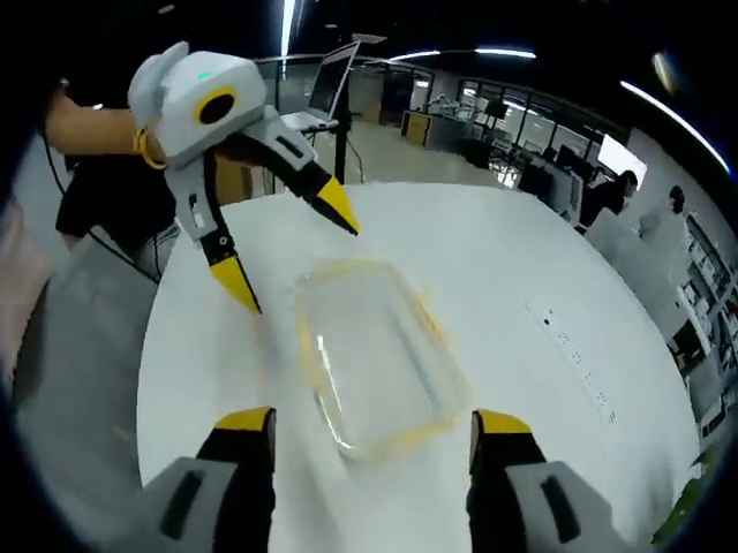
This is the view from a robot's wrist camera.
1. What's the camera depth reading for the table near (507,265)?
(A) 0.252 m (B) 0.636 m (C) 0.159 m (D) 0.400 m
D
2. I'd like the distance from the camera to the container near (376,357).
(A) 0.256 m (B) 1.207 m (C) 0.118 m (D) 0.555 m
A
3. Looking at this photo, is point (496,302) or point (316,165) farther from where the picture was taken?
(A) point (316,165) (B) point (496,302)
B
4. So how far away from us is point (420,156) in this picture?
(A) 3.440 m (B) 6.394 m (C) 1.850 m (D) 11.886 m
A
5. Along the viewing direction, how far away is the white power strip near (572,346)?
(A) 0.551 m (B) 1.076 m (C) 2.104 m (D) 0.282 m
D
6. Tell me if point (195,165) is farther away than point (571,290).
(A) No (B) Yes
A
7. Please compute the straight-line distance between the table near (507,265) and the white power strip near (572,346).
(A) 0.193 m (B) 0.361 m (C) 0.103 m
A
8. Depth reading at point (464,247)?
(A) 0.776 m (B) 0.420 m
B
